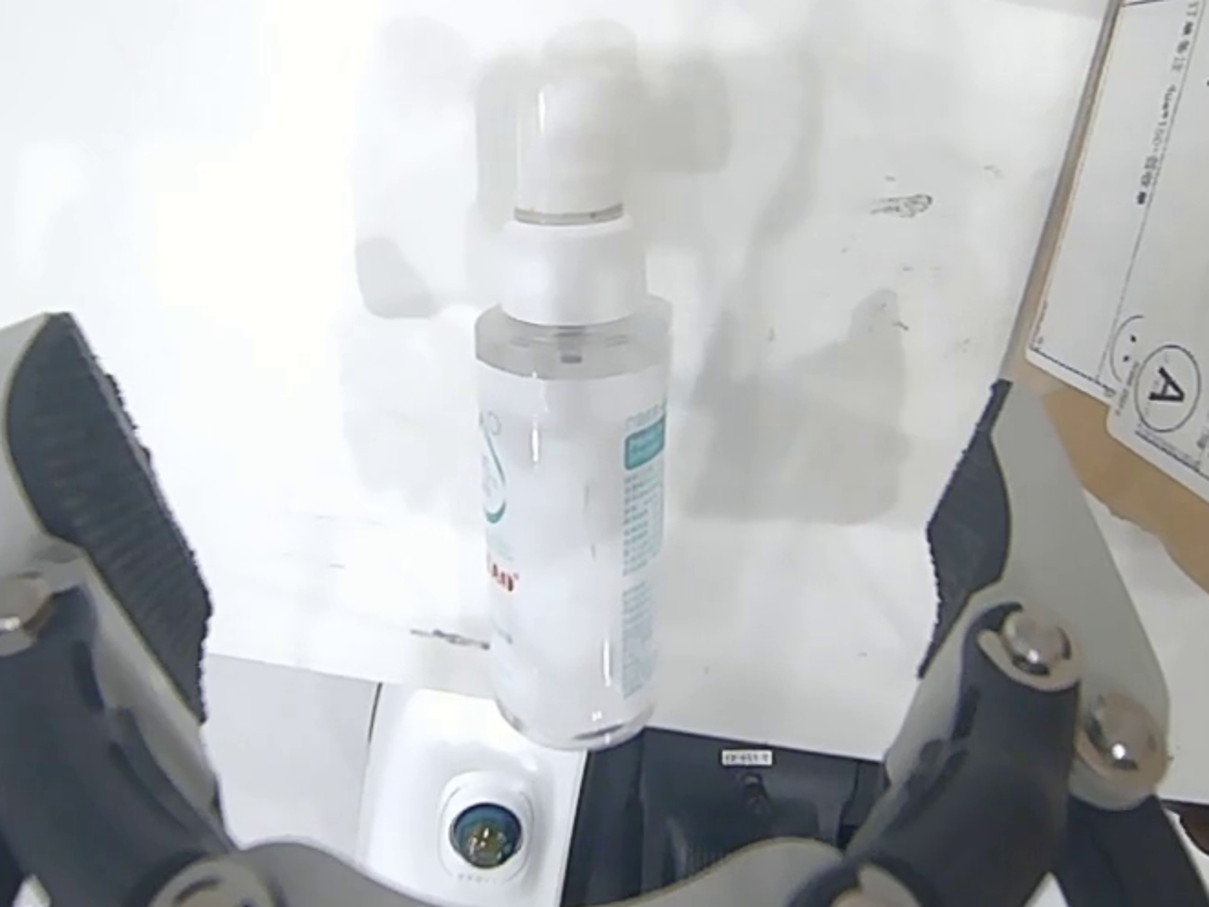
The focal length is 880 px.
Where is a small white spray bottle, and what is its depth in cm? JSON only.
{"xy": [578, 341], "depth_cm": 16.8}
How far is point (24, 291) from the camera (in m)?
0.20
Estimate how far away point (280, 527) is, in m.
0.21
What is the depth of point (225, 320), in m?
0.20
